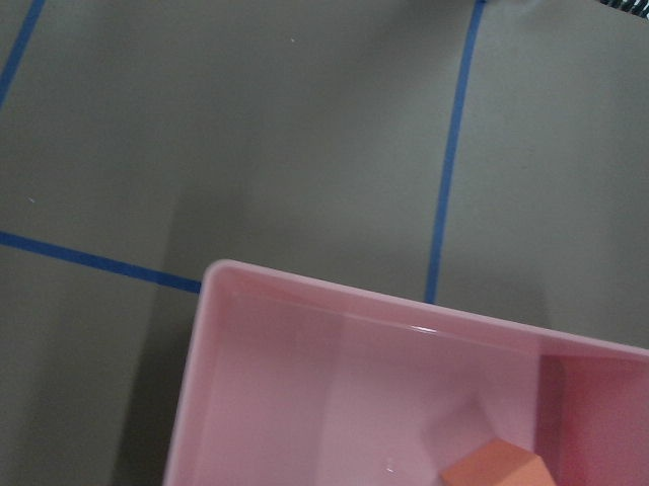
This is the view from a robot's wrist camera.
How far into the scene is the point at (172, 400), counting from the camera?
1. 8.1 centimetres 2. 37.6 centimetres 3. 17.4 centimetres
2.
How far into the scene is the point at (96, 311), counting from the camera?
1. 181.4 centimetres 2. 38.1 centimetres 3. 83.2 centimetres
2.
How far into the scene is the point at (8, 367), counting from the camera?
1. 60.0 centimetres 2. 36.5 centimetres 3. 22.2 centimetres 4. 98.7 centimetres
2.
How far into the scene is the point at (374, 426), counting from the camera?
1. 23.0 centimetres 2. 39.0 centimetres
2.
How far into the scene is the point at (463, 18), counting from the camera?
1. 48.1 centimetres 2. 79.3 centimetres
1.
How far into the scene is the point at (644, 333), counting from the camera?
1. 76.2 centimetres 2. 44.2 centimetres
2.
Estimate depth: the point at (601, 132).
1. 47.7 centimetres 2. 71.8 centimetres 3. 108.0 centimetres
1.
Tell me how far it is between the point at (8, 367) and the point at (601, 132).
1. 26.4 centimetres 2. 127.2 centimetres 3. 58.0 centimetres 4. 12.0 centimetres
3.
